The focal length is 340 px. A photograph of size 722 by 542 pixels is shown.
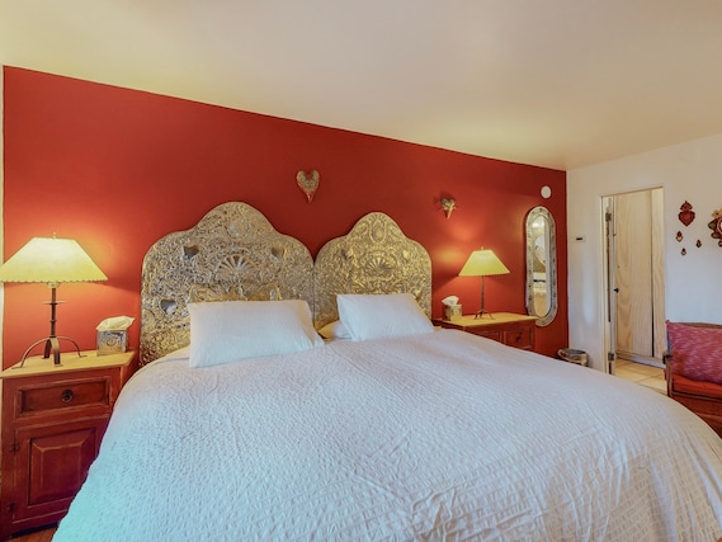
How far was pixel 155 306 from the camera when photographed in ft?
7.35

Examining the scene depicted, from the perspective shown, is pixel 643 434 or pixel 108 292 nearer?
pixel 643 434

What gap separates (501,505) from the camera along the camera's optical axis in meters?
0.85

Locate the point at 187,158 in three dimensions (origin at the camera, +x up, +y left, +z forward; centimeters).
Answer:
(78, 120, 240)

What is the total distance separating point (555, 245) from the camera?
4.02 metres

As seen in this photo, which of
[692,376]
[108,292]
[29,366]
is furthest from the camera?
[692,376]

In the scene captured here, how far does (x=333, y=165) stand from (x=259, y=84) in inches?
34.2

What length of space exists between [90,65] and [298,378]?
211 centimetres

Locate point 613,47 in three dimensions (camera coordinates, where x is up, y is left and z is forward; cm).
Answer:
(114, -128, 174)

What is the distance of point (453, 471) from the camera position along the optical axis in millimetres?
883

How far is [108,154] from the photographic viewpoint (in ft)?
7.21

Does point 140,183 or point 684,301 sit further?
point 684,301

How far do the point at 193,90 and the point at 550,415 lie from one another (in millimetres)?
2634

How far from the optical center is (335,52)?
1809 millimetres

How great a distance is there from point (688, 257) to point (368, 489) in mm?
3814

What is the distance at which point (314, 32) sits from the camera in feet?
5.43

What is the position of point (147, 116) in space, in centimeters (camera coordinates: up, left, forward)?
(102, 141, 229)

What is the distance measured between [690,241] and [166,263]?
4.35 metres

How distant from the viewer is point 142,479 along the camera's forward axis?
860 millimetres

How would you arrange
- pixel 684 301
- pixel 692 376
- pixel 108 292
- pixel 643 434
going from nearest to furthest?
1. pixel 643 434
2. pixel 108 292
3. pixel 692 376
4. pixel 684 301

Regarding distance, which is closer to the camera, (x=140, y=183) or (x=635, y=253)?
(x=140, y=183)

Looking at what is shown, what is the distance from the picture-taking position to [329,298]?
274 centimetres

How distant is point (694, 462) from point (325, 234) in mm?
2409
